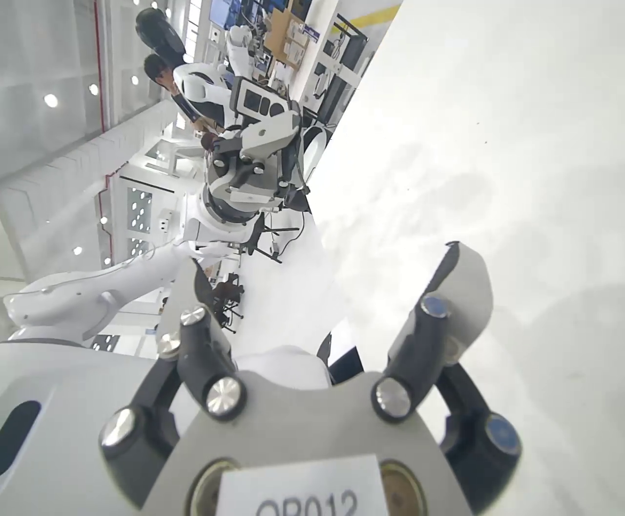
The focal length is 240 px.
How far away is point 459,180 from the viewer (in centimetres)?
23.3

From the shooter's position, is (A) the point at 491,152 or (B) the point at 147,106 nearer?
(A) the point at 491,152

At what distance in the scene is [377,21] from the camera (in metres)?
1.94

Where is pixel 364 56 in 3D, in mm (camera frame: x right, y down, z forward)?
(425, -1726, 1986)

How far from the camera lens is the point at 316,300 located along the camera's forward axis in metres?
1.86

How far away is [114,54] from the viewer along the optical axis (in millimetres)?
3907

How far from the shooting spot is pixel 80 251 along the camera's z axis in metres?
4.42

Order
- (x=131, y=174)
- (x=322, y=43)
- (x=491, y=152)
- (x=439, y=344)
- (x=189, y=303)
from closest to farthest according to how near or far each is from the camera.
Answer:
(x=439, y=344) < (x=189, y=303) < (x=491, y=152) < (x=322, y=43) < (x=131, y=174)

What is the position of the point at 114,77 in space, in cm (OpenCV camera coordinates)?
(-383.9, -320.2, 406.9)

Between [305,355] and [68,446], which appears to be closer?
[68,446]

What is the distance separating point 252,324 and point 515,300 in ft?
11.68

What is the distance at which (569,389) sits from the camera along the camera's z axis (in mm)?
137

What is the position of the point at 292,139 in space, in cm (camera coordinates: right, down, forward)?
(-1.7, -7.4, 15.1)

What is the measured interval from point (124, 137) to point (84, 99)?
745mm

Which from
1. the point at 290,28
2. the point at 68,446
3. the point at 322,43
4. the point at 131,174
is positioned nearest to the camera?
the point at 68,446

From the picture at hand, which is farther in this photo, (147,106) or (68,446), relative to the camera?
(147,106)

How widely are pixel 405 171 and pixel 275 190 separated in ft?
0.64

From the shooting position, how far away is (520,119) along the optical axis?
197mm

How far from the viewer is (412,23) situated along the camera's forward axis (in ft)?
1.23

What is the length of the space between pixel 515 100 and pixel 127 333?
657.8cm

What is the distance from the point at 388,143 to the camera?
34.9cm

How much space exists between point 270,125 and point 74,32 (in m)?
5.98

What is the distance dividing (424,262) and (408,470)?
0.23 metres
